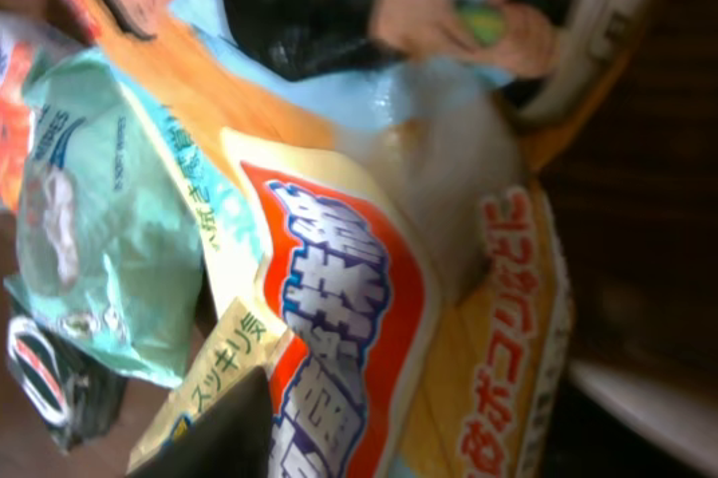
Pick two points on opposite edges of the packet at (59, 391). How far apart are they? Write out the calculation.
Physical size: about 6.6 cm
Edges: (8, 357), (110, 426)
Size in the image = sqrt((110 - 8)^2 + (426 - 357)^2) = 123 px
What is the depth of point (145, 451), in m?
0.130
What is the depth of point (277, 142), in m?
0.070
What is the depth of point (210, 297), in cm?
16.7
